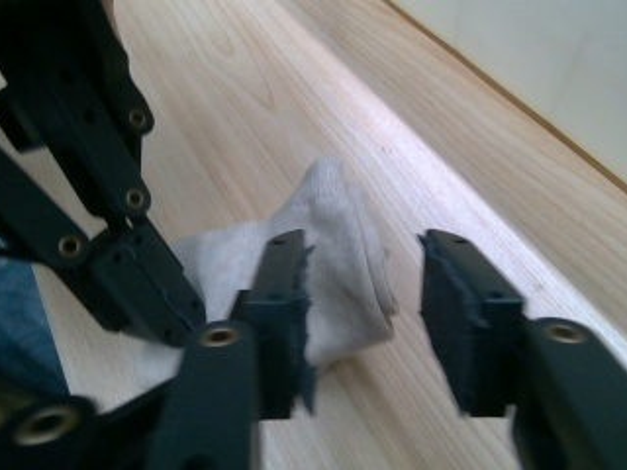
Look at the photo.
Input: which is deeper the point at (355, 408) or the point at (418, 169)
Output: The point at (418, 169).
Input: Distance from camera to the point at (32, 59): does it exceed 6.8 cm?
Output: Yes.
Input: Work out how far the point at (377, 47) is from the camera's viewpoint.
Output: Approximately 21.5 cm.
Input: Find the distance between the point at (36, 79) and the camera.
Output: Approximately 10.3 cm.
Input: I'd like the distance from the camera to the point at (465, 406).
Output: Approximately 7.5 cm.
